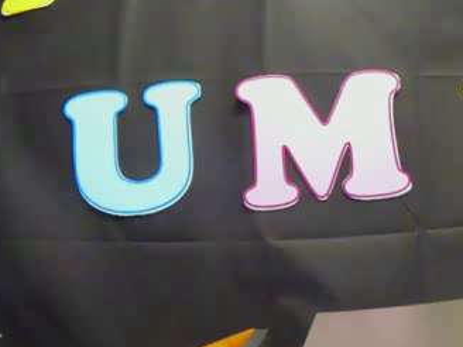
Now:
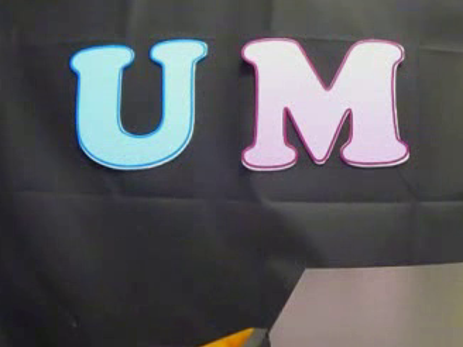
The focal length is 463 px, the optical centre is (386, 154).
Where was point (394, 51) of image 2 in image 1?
[389, 80]
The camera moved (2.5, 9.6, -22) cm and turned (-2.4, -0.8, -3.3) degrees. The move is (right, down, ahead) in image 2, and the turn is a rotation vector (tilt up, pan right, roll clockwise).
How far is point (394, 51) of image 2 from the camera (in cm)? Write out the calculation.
Match in image 1: (389, 80)
Lens distortion: too large to triangulate
Estimated depth ≈ 101.8 cm
